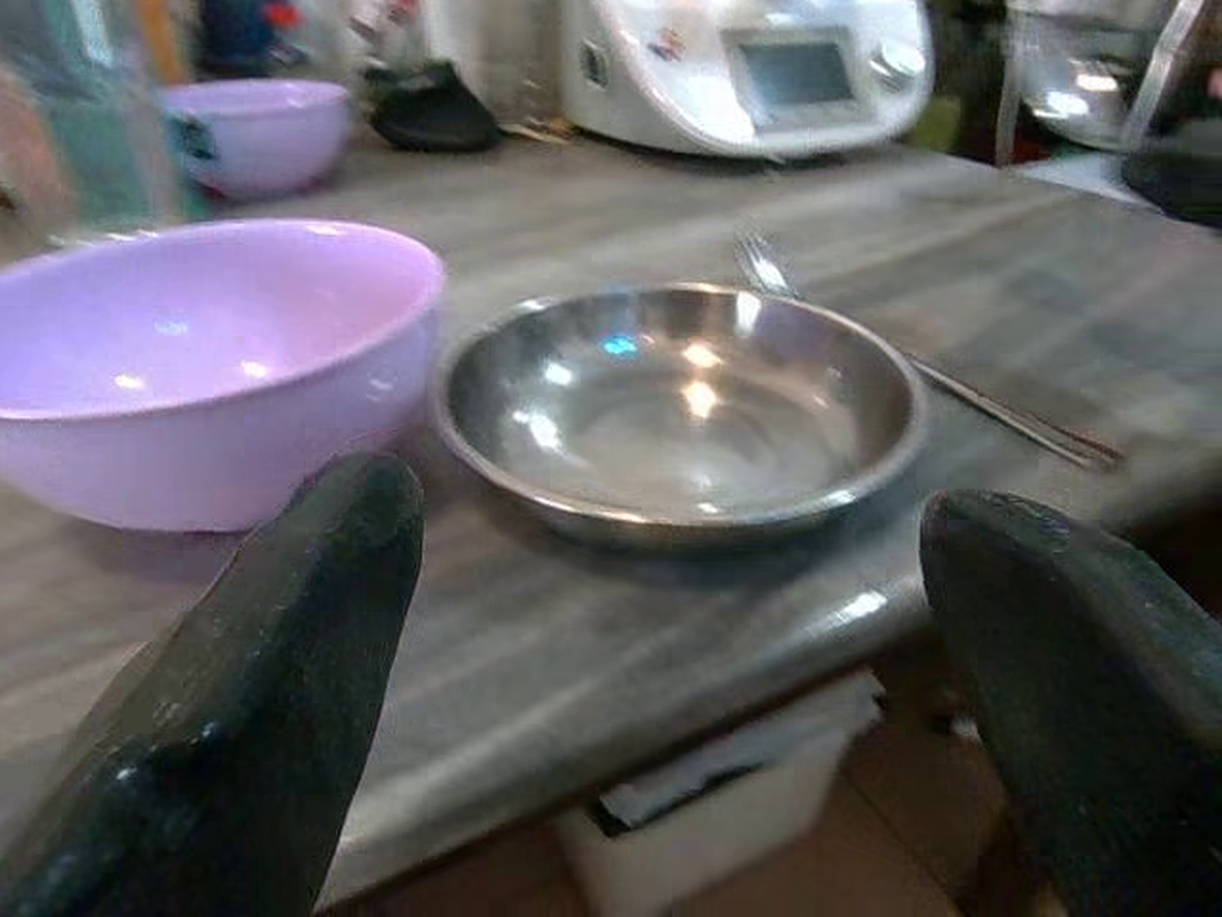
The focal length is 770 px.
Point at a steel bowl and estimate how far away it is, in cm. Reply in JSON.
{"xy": [678, 405], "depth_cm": 28.2}
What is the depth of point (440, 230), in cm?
47.2
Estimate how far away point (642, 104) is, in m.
0.567
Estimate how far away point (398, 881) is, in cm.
15.5
